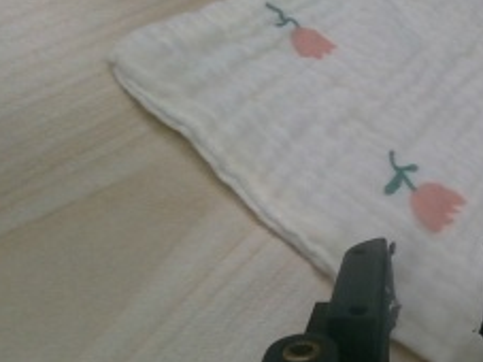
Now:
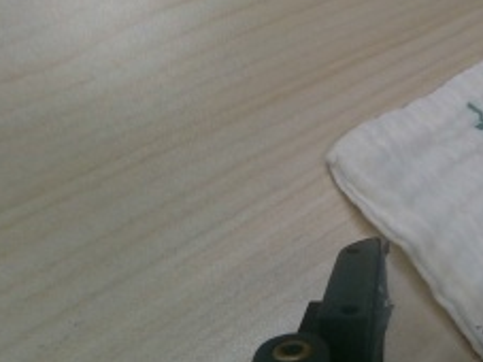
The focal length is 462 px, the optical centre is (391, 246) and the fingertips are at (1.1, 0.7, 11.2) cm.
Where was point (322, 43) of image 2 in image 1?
out of view
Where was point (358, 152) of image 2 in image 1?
[135, 47]
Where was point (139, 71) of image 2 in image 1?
out of view
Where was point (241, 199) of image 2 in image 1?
[5, 94]
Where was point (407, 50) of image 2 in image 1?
out of view
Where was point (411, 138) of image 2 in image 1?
[200, 36]
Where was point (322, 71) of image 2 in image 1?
out of view
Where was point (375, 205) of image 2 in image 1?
[153, 96]
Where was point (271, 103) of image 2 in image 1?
[46, 7]
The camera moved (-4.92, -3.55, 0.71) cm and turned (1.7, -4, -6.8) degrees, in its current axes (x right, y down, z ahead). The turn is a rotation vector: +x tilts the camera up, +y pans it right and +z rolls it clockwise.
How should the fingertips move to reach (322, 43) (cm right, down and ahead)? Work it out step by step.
Match in image 1: out of view, so can't triangulate
Depth ≈ 15.6 cm
Right of the camera = (x − centre x) × depth / focal length = (322 − 391) × 15.6 / 462 = -2.3 cm
Down from the camera = (y − centre y) × depth / focal length = (43 − 246) × 15.6 / 462 = -6.9 cm
From the fingertips = (right, down, depth) − fingertips = (-2.3, -6.9, 15.6) − (1.1, 0.7, 11.2) = (-3.4, -7.6, 4.4) cm
If I closed now, would that point be between the fingertips? no
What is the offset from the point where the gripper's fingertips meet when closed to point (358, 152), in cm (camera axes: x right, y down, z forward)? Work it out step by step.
Match in image 1: (135, 47)
Lens distortion: small
With the camera's turn undone = (135, 47) rotated by (-1.7, 4, 6.8) degrees = (202, 44)
Parallax in x = 202 − 358 = -156 px
Pixels from centre = 202 − 391 = -189 px
Depth = (focal length × move right − pixels from centre × move ahead) / parallax = (462 × (-4.92) − (-189) × 0.71) / (-156) = (-2273.04 − (-134.19)) / (-156) = -2138.85 / (-156) = 13.7 cm
Right of the camera = (x − centre x) × depth / focal length = (358 − 391) × 13.7 / 462 = -1.0 cm
Down from the camera = (y − centre y) × depth / focal length = (152 − 246) × 13.7 / 462 = -2.8 cm
From the fingertips = (right, down, depth) − fingertips = (-1.0, -2.8, 13.7) − (1.1, 0.7, 11.2) = (-2.1, -3.5, 2.5) cm
If I closed now, would that point be between the fingertips? no
